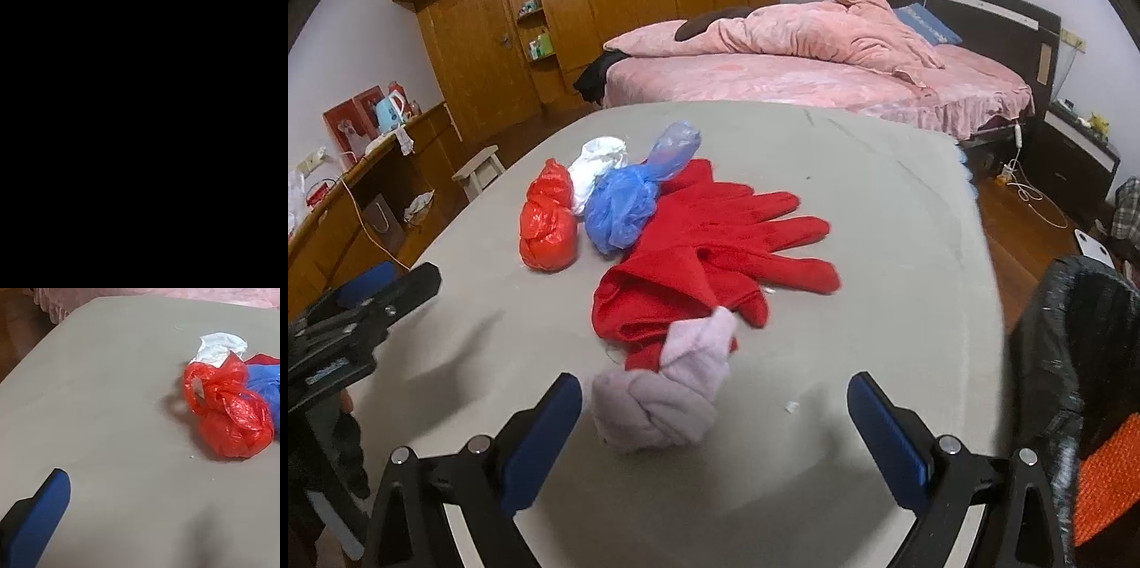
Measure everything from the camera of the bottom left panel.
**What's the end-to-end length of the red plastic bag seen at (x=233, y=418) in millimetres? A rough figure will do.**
83

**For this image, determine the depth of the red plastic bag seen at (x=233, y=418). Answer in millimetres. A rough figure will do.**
189

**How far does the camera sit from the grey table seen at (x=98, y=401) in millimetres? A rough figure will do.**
256

